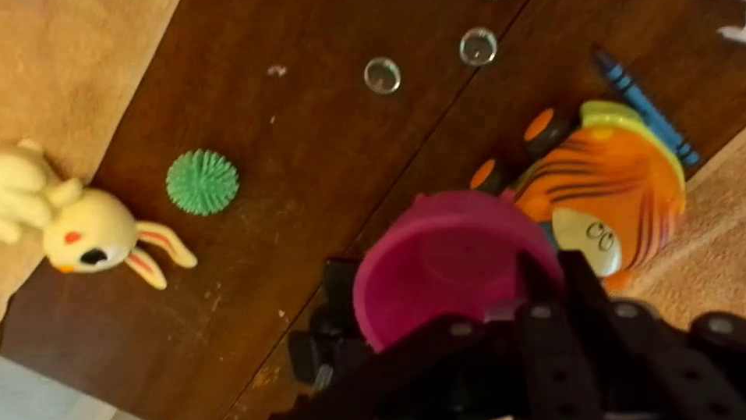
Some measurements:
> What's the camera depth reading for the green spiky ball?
Around 13.3 inches.
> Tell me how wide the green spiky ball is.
Roughly 1.5 inches.
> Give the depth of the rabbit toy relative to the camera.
The rabbit toy sits about 13.9 inches away.
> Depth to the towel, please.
It's 12.9 inches away.
